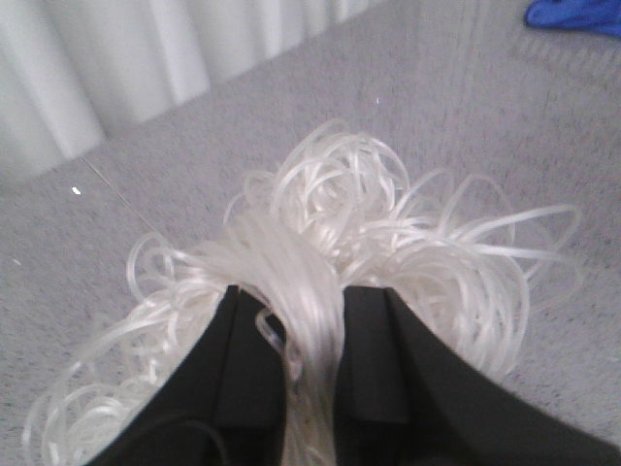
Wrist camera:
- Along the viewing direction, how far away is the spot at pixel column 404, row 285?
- Somewhere near 14.9 centimetres.
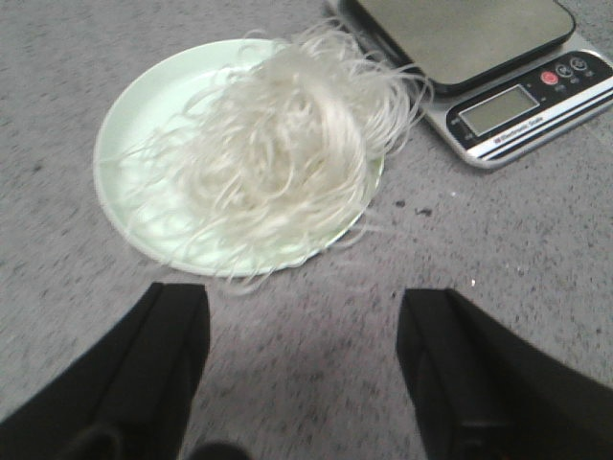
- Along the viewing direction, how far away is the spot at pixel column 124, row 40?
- Somewhere near 37.6 centimetres.
